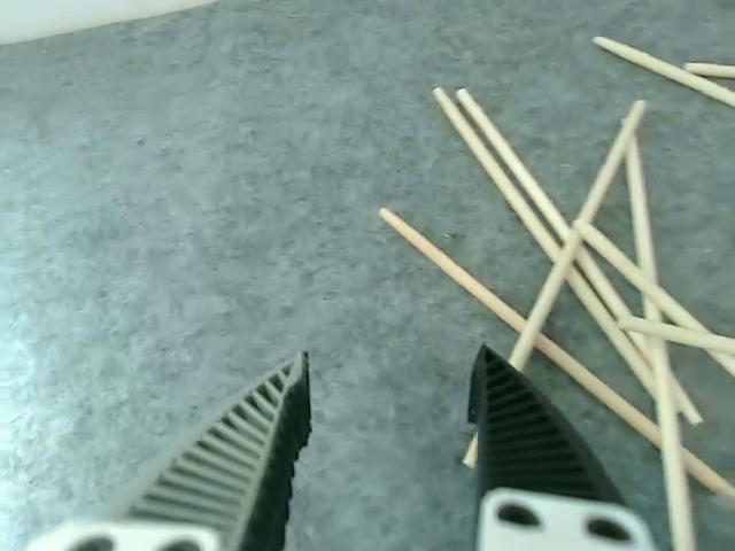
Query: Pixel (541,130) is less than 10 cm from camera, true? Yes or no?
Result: no
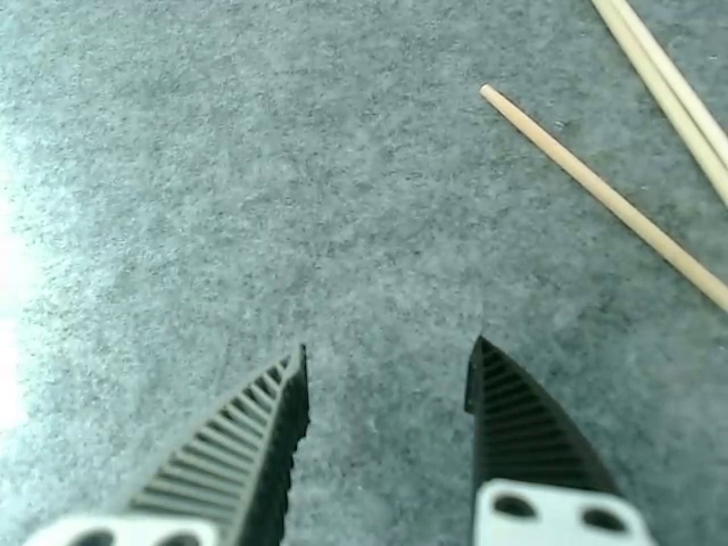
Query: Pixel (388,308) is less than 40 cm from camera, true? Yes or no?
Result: yes
